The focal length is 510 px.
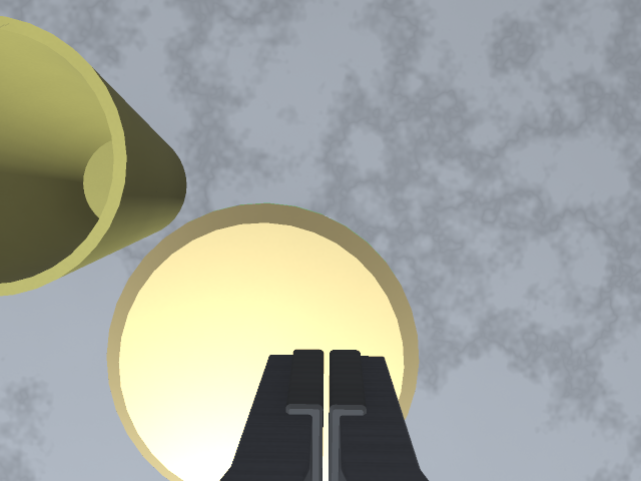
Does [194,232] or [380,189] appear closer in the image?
[194,232]

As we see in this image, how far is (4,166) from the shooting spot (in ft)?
0.551

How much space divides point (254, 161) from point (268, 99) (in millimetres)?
28

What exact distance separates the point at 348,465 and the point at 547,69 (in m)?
0.212

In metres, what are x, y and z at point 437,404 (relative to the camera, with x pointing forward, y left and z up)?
(0.230, -0.053, -0.074)

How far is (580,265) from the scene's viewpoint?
0.229 metres

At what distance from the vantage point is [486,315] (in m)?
0.229

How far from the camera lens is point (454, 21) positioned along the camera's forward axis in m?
0.222

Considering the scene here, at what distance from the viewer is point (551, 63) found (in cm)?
22.4

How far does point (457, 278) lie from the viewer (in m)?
0.227

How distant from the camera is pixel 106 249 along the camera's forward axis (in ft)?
0.446

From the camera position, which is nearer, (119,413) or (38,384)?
(119,413)

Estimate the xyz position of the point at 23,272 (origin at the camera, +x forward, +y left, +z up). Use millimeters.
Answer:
(134, 78, -8)

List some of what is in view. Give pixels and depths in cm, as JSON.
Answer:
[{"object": "can", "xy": [239, 316], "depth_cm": 10.3}, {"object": "cup", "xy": [72, 163], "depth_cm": 20.6}]

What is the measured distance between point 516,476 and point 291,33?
223 mm

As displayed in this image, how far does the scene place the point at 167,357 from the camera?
0.103 m

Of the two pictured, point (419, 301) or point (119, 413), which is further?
point (419, 301)

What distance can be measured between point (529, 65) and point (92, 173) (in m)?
0.196
